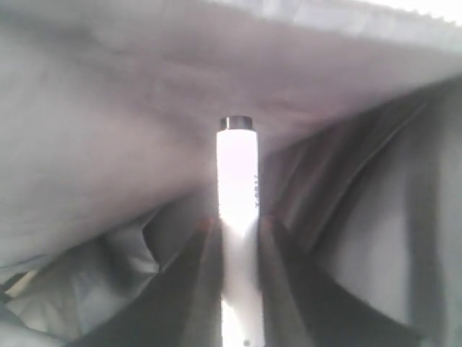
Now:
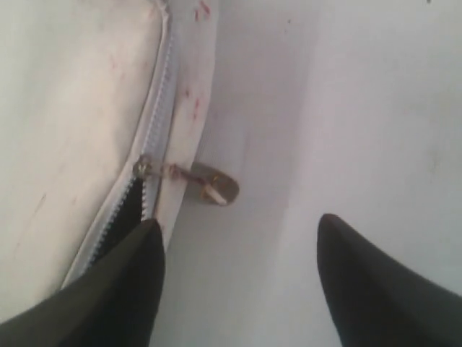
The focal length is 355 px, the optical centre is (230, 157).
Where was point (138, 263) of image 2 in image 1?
on the gripper
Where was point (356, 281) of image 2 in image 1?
on the gripper
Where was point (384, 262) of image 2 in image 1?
on the gripper
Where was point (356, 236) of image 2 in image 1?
on the gripper
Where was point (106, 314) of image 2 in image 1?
on the gripper
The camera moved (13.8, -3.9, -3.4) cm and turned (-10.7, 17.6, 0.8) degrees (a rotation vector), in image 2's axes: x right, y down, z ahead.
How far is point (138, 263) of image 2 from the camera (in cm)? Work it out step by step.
Match in image 1: it moves with the camera, so can't triangulate
Depth ≈ 9.6 cm
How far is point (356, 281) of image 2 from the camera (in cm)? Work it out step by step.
Match in image 1: it moves with the camera, so can't triangulate
Depth ≈ 8.7 cm
